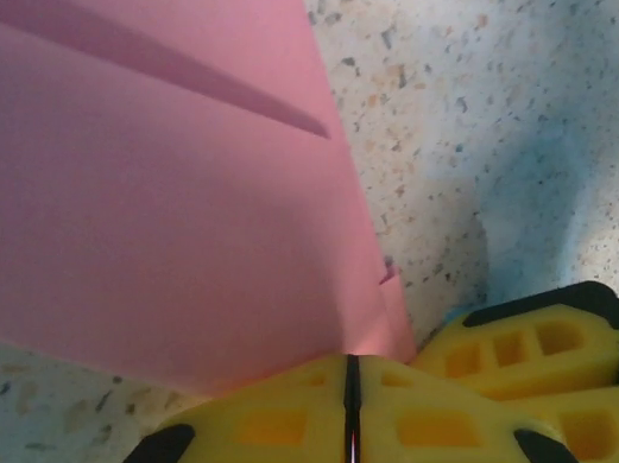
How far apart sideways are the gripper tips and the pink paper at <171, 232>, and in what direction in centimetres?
2.9 centimeters left.
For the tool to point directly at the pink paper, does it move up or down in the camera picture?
Up.
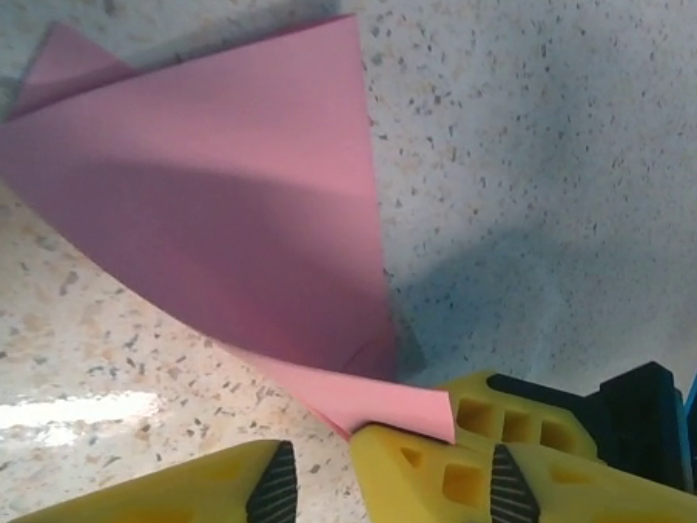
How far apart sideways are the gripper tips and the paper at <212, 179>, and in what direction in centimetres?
4.0 centimeters left.
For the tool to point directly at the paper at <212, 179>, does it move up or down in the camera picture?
Up.
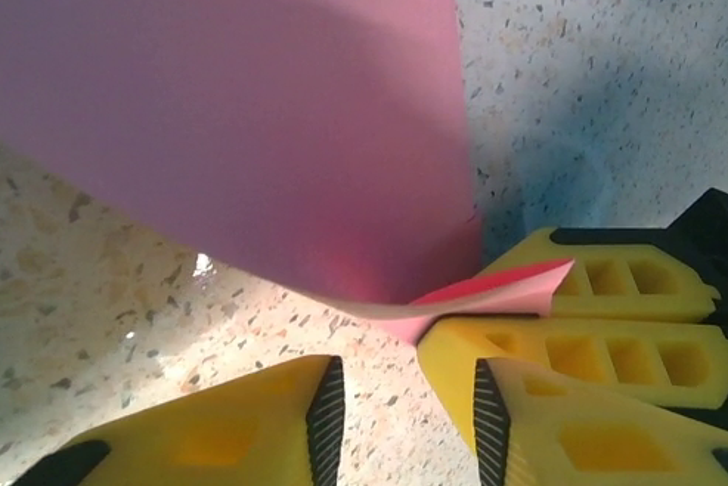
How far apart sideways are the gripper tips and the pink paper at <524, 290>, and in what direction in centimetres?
2.3 centimeters right.
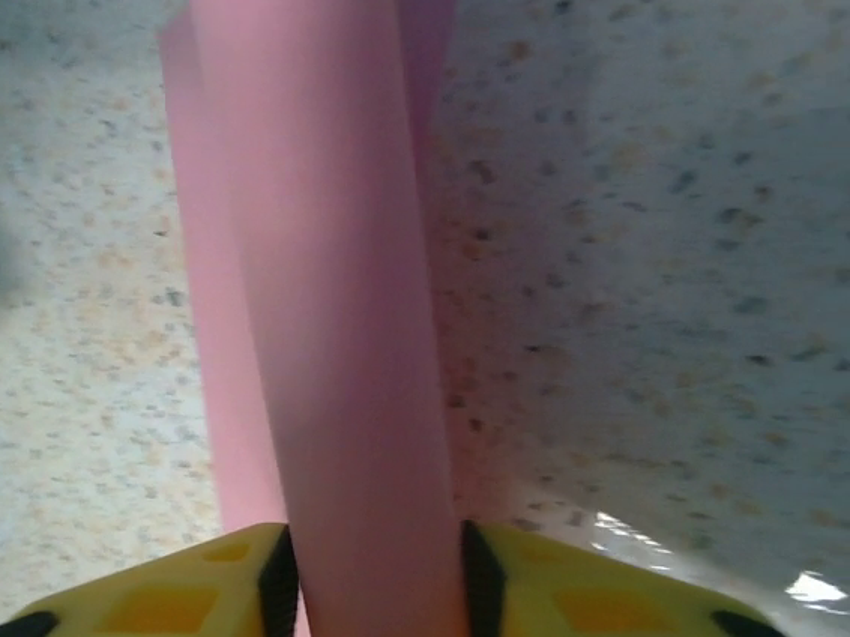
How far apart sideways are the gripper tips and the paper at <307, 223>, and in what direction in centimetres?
1.0 centimeters left.
